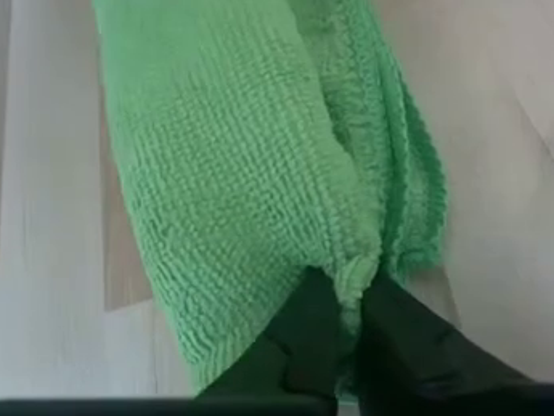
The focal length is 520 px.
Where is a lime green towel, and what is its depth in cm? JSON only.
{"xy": [283, 179], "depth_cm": 10.8}
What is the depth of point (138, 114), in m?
0.13
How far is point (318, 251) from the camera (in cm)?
10.0
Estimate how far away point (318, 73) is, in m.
0.12
